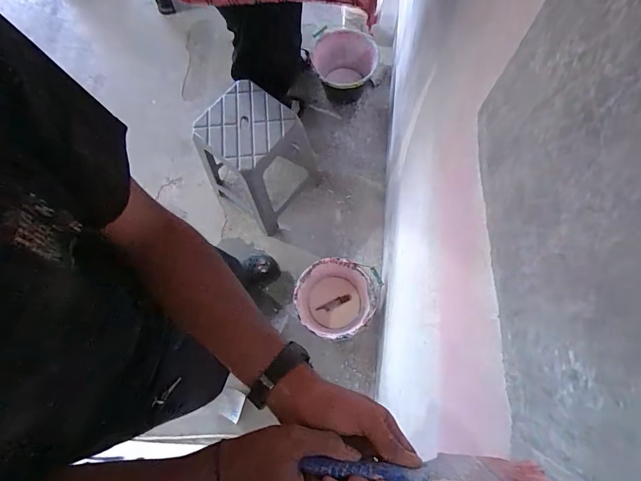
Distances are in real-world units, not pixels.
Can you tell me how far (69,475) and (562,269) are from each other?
49.5 centimetres

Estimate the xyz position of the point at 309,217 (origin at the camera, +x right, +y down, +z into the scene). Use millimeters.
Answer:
(-49, -100, 1605)

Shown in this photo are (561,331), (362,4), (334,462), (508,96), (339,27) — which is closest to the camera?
(561,331)

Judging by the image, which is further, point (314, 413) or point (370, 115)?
point (370, 115)

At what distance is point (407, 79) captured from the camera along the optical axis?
1728mm

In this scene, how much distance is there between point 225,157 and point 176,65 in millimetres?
934

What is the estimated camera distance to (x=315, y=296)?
1.451 metres

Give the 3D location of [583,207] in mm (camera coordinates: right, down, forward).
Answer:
(205, -25, 287)

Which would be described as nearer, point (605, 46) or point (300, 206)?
point (605, 46)

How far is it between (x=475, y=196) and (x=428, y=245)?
20.3cm

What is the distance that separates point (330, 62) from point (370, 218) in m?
0.788

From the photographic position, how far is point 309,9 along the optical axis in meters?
1.689

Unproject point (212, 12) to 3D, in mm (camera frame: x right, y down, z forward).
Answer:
(-503, -1062, 1717)

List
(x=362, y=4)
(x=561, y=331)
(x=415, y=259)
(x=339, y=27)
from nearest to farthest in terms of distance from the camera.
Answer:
(x=561, y=331) < (x=362, y=4) < (x=415, y=259) < (x=339, y=27)

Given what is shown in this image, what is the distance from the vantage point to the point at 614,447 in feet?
0.779

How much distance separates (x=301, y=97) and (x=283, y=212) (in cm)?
54.4

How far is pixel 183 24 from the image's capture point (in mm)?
1792

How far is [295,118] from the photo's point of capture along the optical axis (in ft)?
3.929

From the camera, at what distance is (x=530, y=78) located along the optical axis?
1.292 feet

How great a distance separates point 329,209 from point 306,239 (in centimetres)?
17.6

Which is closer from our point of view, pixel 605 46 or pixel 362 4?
pixel 605 46

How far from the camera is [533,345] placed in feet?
1.132

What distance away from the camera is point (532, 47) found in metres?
0.390
